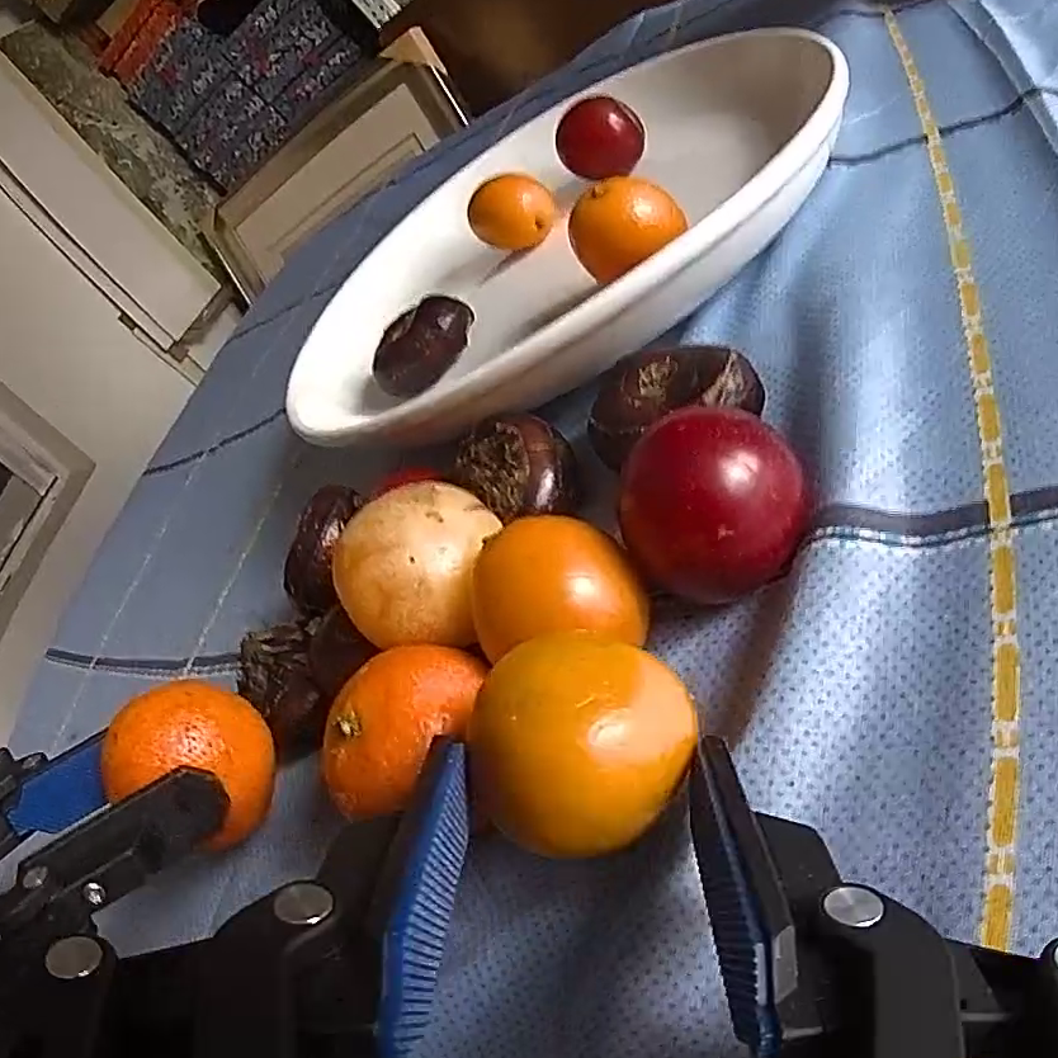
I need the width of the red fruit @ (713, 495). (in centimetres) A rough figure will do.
roughly 4 cm
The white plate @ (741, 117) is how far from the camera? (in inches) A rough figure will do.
roughly 11 in
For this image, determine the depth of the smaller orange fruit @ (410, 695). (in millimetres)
roughly 150 mm
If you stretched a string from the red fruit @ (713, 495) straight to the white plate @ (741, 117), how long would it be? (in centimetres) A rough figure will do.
roughly 23 cm
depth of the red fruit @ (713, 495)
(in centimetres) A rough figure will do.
roughly 14 cm
